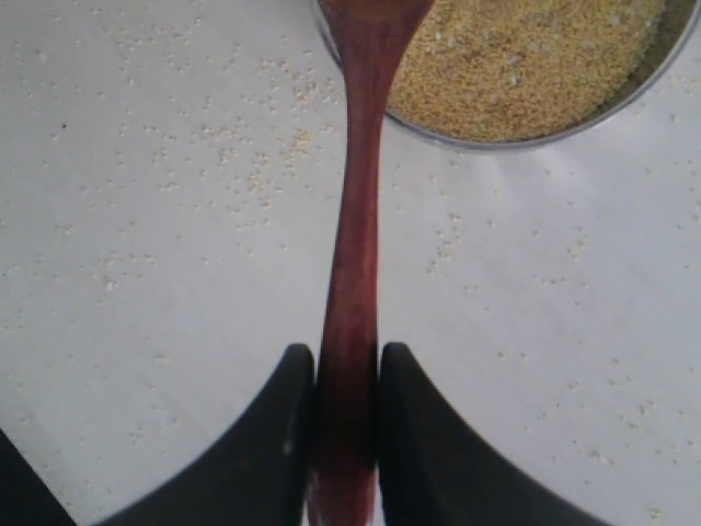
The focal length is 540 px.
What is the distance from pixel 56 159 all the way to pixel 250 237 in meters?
0.113

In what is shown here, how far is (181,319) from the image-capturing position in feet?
0.907

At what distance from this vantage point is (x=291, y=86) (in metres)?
0.268

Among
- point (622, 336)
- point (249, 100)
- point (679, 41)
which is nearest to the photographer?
point (679, 41)

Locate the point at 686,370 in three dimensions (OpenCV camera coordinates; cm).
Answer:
(15.0, 5.8, 24.2)

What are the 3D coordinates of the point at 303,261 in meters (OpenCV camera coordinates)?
(-0.022, 0.010, 0.267)

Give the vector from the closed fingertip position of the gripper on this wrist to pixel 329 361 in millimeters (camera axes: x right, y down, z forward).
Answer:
(-3, -9, -17)

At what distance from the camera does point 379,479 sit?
0.345ft

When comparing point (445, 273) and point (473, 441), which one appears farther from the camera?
point (445, 273)

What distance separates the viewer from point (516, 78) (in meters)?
0.213

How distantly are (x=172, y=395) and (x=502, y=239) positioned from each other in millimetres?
182

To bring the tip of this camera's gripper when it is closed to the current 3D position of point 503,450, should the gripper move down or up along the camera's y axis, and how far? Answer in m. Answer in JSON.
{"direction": "down", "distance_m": 0.066}

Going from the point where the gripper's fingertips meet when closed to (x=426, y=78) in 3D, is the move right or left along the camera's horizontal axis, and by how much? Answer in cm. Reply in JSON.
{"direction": "right", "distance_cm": 3.1}

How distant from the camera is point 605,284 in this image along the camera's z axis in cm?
24.7

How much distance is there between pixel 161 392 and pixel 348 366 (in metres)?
0.207

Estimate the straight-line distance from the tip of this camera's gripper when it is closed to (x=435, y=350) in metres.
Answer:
0.145

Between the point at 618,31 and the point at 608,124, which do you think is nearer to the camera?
the point at 618,31

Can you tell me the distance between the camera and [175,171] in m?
0.277

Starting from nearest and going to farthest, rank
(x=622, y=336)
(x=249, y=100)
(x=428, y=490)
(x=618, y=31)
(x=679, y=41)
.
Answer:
1. (x=428, y=490)
2. (x=679, y=41)
3. (x=618, y=31)
4. (x=622, y=336)
5. (x=249, y=100)

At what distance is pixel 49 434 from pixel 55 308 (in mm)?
67

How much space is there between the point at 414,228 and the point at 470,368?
71mm

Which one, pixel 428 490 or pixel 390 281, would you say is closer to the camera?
pixel 428 490

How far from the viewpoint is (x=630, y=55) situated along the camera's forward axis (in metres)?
0.200

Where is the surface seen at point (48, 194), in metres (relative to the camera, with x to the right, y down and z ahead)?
(-0.158, -0.024, 0.287)

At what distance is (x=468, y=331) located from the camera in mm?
256

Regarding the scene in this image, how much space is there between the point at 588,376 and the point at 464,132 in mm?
128

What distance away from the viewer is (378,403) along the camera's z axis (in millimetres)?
103
